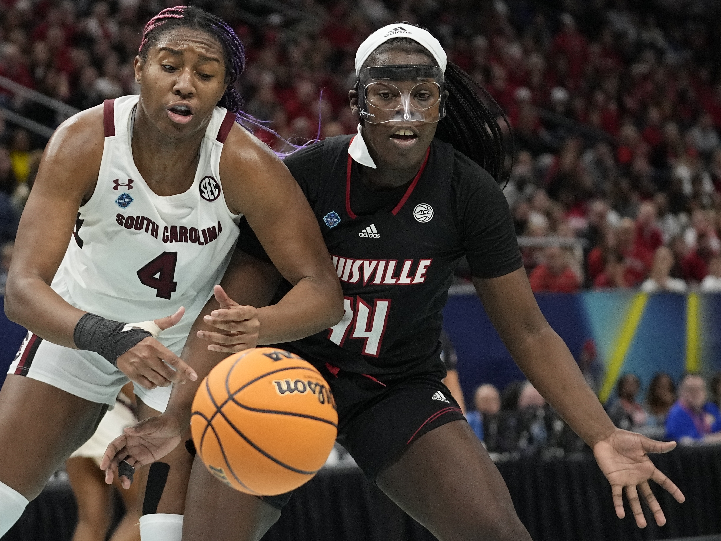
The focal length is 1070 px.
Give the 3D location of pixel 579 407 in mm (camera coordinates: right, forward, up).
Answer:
(693, 3408, -434)

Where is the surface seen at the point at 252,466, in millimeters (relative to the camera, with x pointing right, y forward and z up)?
(-305, 3016, -554)

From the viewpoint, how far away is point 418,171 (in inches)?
140

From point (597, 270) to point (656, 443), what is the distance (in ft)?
25.5

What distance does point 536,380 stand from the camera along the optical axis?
353 centimetres

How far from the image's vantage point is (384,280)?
11.5ft

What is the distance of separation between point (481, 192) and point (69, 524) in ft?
11.5

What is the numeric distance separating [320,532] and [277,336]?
3.60m

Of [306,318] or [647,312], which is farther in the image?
[647,312]

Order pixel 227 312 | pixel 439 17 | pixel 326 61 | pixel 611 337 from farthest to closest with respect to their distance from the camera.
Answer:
pixel 439 17
pixel 326 61
pixel 611 337
pixel 227 312

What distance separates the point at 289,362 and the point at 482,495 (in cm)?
70

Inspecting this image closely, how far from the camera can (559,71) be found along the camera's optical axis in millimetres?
15470

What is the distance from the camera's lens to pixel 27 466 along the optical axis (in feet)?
11.1

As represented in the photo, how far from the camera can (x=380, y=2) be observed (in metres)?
14.7

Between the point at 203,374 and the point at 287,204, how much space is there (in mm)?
596

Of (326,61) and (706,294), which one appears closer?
(706,294)

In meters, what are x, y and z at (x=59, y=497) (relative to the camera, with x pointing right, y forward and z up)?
(-1.66, 5.88, -1.25)

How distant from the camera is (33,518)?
227 inches

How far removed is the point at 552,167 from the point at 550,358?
931 cm

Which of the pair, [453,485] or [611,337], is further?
[611,337]

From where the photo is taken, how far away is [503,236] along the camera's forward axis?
348cm

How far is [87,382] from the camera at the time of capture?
3.50m

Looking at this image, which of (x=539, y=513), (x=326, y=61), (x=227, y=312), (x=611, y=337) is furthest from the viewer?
(x=326, y=61)
